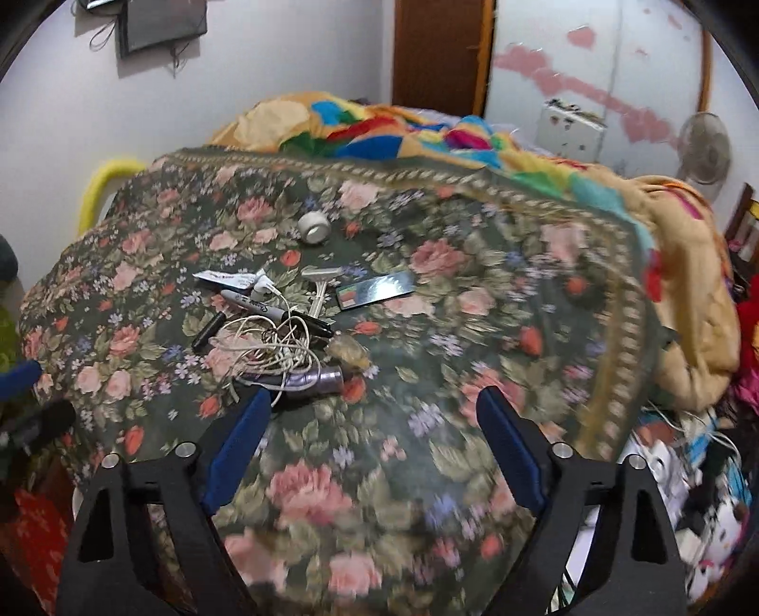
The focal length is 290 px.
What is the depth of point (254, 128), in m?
0.531
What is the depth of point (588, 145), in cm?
98.3
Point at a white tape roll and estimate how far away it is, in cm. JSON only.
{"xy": [314, 226], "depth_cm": 33.0}
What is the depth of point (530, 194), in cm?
30.7
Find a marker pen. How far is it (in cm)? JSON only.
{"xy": [271, 310], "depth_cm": 26.0}
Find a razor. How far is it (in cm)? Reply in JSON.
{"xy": [321, 279], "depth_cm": 29.5}
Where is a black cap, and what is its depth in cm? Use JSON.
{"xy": [207, 329], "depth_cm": 25.5}
